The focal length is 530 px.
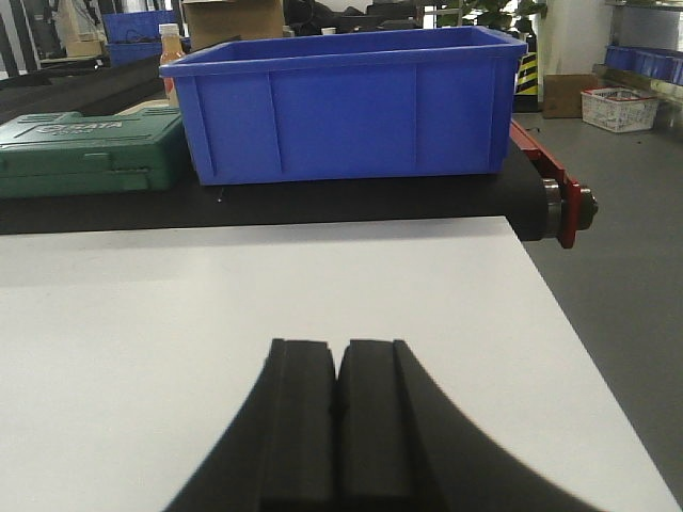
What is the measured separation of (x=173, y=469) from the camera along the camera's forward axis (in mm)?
361

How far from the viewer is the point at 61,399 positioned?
434 mm

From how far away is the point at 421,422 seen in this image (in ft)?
0.279

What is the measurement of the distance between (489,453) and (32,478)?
0.389 metres

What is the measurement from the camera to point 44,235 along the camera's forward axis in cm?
75.6

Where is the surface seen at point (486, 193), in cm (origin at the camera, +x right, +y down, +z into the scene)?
(19.9, -6.0, 72.1)

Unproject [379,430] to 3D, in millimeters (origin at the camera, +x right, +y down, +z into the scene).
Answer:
(7, 32, 88)

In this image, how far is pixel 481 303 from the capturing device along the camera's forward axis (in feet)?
1.712

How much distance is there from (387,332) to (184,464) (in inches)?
8.18

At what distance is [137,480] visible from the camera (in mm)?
355

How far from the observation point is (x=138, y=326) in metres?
0.526

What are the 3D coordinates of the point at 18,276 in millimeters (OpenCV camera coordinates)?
(-389, 48, 645)

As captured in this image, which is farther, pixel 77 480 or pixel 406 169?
pixel 406 169

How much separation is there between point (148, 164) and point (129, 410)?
43.2 cm

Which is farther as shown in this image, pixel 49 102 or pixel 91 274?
pixel 49 102

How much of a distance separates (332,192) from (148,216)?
0.264 meters

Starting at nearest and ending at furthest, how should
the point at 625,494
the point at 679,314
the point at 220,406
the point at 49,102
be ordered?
the point at 625,494 < the point at 220,406 < the point at 49,102 < the point at 679,314

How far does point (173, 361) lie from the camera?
472 millimetres

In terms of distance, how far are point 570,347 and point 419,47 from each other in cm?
68.1

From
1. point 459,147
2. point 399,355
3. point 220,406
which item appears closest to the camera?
point 399,355

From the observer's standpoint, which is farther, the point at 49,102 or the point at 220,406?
the point at 49,102

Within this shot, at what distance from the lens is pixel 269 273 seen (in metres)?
0.611

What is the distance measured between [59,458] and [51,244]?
16.80 inches
